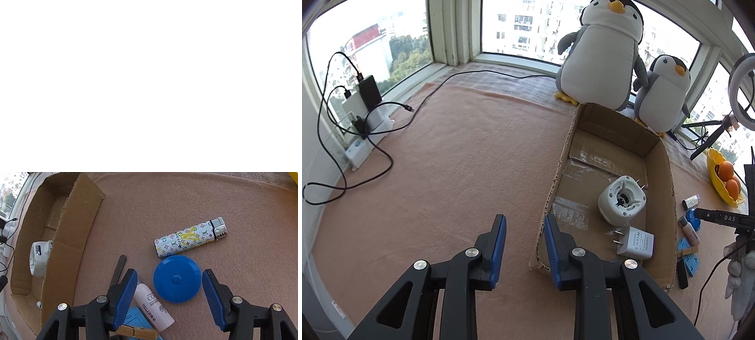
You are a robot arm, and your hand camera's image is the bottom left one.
### Ranking the small bottle near [153, 307] and the lighter near [190, 237] by distance from the camera, which comes out farther?
lighter

### Edge to edge, how wide is the lighter near [190, 237], in cm?
2.2

### Distance, the box near [60, 222] to the small bottle near [153, 307], in cm?
14.3

### Could you tell me how long the lighter near [190, 237] is in the real world, in cm?
8.0

